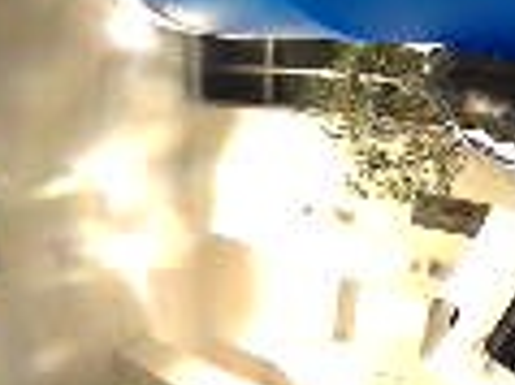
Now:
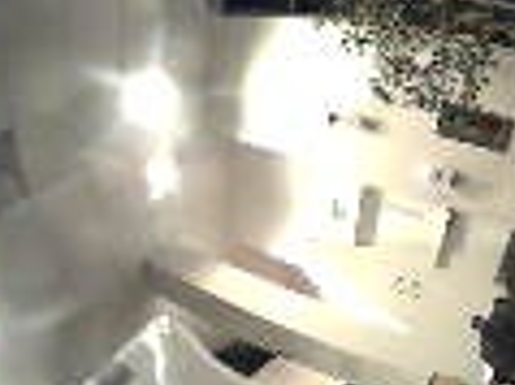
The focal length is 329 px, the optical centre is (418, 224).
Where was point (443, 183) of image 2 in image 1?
[421, 273]
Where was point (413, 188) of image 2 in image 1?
[391, 279]
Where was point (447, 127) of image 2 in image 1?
[422, 217]
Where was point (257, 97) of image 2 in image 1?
[231, 187]
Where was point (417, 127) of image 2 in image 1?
[392, 218]
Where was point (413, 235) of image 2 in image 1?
[394, 329]
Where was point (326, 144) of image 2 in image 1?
[301, 236]
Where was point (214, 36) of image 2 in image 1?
[191, 125]
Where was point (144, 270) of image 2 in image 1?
[114, 361]
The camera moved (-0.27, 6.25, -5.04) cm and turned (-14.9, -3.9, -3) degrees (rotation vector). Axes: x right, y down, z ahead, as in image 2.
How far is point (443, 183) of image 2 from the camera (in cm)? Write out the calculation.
Match in image 1: (421, 273)
Lens distortion: small
Corrected for the turn = (421, 273) rotated by (14.9, 3.9, 3) degrees = (443, 188)
Shift in y = 188 - 183 = 5 px, too small to triangulate
Estimated depth ≈ 348.7 cm
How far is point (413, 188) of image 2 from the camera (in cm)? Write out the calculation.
Match in image 1: (391, 279)
Lens distortion: small
Corrected for the turn = (391, 279) rotated by (14.9, 3.9, 3) degrees = (413, 192)
Shift in y = 192 - 188 = 4 px, too small to triangulate
Estimated depth ≈ 358.9 cm
